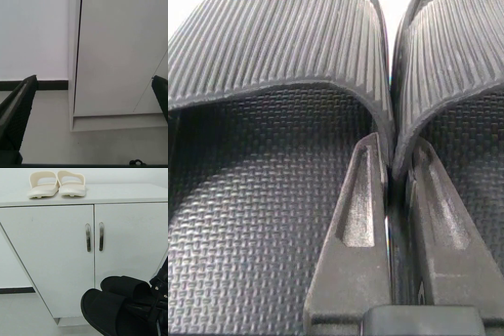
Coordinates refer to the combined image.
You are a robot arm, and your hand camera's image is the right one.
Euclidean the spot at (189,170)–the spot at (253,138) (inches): 1
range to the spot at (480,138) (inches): 5
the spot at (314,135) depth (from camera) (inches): 5
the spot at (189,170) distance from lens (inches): 5
